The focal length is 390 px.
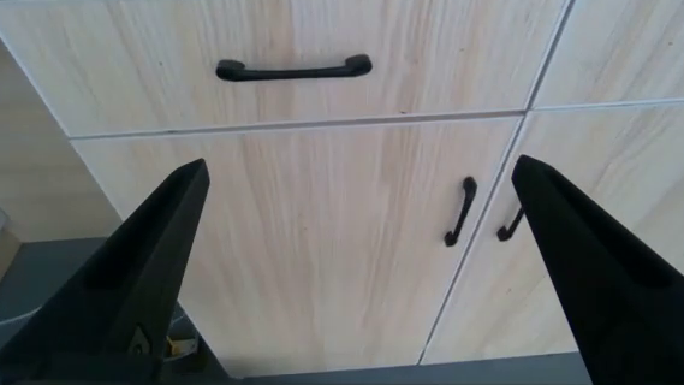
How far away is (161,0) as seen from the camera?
0.290 meters

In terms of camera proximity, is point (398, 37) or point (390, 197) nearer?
point (398, 37)

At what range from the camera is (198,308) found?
672 mm

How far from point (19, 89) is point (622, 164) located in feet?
3.772

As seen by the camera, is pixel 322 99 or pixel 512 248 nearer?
pixel 322 99

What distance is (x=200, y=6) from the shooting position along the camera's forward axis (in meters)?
0.297

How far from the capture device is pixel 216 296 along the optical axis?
2.118ft

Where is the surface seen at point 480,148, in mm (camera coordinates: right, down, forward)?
(163, -52, 463)

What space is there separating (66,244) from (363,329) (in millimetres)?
1047

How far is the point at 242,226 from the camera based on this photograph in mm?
524

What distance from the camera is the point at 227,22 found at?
31.1 centimetres

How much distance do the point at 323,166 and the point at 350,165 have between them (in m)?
0.031

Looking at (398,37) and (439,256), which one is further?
(439,256)

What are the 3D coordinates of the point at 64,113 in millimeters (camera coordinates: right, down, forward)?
(-264, -75, 363)

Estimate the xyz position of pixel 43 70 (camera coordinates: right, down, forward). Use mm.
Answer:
(-254, -104, 324)

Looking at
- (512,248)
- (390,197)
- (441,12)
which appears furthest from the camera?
(512,248)

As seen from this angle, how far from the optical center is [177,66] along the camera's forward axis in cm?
33.7

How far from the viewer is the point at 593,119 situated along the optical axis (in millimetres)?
455

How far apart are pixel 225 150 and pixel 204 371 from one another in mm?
844

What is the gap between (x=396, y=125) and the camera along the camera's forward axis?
0.425 meters

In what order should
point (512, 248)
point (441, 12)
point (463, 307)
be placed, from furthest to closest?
point (463, 307) → point (512, 248) → point (441, 12)

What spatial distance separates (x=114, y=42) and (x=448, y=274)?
0.566 metres

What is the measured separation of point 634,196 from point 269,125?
515 mm
